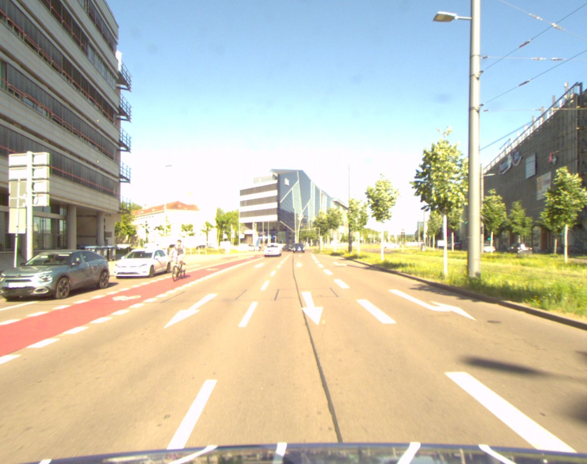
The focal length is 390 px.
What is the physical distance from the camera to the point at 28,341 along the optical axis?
710 centimetres

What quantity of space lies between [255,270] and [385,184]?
11220 mm

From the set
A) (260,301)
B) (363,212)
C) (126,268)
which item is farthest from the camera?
(363,212)

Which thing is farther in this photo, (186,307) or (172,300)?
(172,300)

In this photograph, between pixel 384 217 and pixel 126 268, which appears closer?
pixel 126 268

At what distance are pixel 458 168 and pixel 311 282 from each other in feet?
24.4

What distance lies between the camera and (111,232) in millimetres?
39884

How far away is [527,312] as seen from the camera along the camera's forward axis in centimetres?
845

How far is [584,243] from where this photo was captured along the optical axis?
55337 millimetres

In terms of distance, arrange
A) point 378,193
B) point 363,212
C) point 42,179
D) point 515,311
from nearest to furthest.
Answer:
point 515,311 → point 42,179 → point 378,193 → point 363,212

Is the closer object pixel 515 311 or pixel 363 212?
pixel 515 311

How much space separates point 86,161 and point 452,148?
25571 millimetres

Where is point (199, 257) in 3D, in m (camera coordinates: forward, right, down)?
(45.01, -10.93, 2.97)

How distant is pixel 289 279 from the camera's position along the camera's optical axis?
18.0 m

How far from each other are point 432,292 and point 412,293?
0.69 m

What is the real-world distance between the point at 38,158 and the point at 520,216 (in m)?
59.3

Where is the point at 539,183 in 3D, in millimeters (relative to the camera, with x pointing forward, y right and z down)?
(70697, 43115, -8386)

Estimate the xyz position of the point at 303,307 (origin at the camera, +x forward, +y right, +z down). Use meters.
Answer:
(10.26, 0.24, 2.00)

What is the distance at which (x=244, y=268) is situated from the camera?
25.8 meters

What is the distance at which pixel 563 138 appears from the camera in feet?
215

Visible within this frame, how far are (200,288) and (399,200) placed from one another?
17.2m

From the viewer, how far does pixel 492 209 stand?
38.0 meters

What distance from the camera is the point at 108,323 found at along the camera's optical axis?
867 cm
